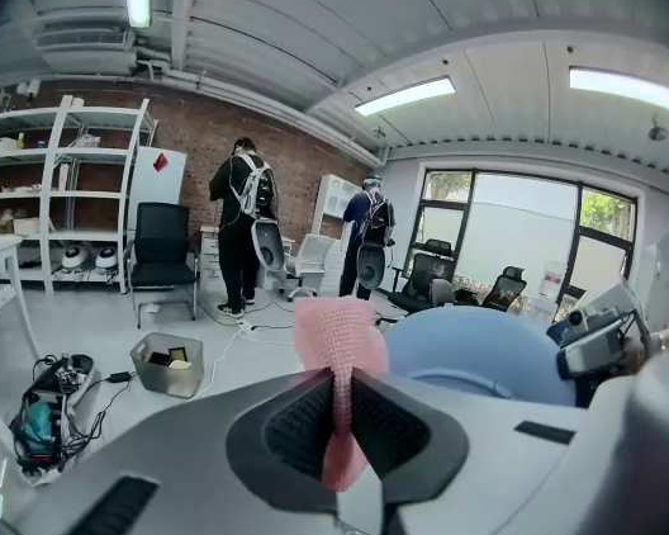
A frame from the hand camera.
| the spot at pixel (295, 142) depth estimate | 2.70 meters. |
| measured distance the black office chair near (165, 255) to the spot at pixel (295, 142) | 2.45 meters. |
| more distant: the black office chair near (165, 255) or the red brick wall near (189, 148) | The red brick wall. |
